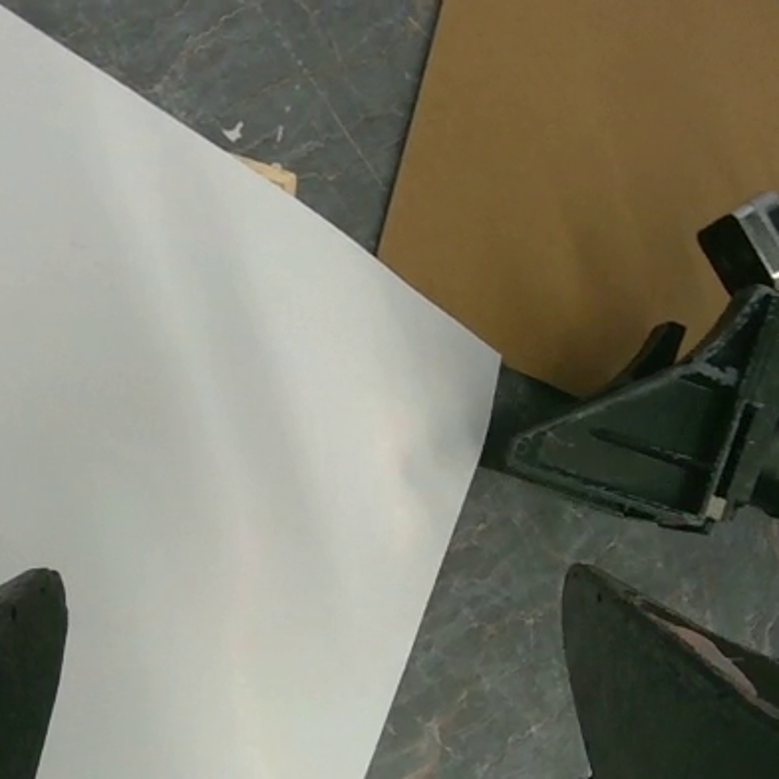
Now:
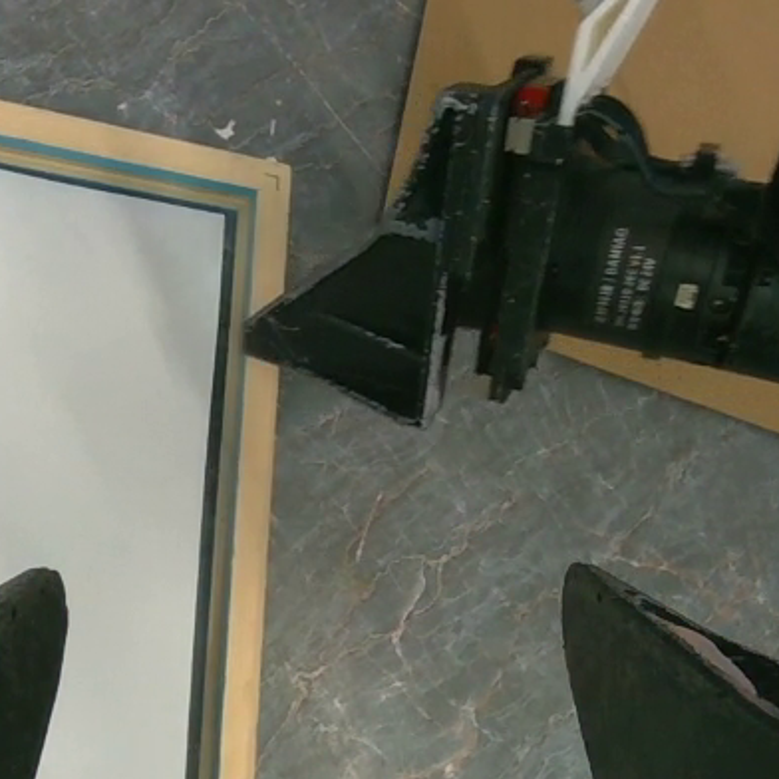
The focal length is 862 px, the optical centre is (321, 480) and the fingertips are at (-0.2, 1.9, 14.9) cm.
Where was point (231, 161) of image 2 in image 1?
[242, 163]
